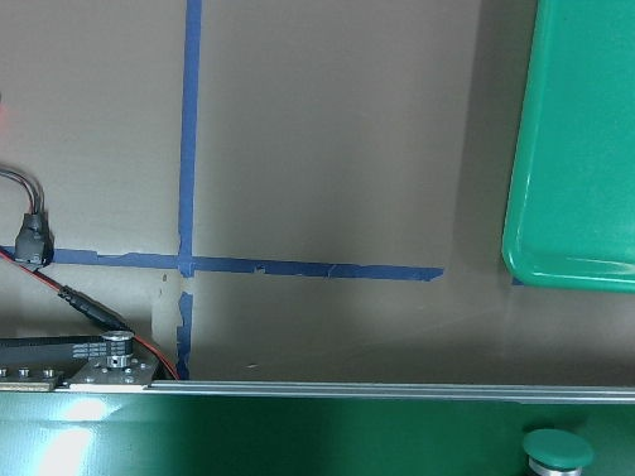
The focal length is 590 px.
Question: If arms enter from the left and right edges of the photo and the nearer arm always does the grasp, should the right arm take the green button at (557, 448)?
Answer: yes

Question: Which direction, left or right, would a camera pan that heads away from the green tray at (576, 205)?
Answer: left

